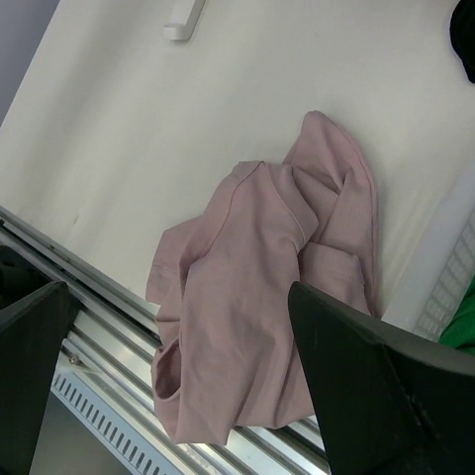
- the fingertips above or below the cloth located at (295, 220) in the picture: below
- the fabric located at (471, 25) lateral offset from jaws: right: 24.9cm
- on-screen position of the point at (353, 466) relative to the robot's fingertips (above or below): below
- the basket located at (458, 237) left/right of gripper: right
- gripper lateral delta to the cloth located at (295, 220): right: 10.1cm
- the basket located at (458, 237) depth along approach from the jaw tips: 7.2cm
